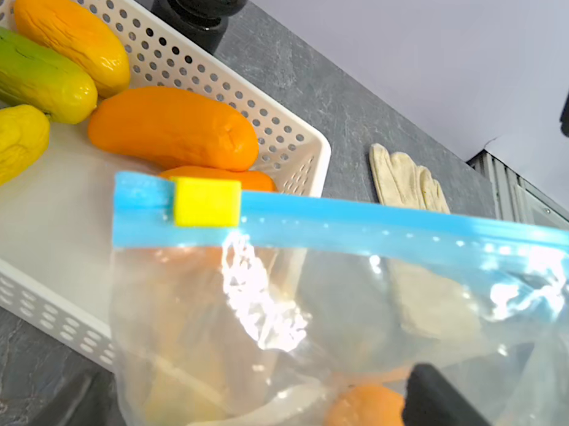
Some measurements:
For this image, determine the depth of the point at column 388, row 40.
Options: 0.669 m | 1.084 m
0.669 m
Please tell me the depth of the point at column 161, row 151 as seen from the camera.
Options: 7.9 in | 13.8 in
13.8 in
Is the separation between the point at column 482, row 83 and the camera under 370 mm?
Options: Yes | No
No
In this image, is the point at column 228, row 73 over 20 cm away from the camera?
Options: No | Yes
Yes
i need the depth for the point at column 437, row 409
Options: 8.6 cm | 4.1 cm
8.6 cm
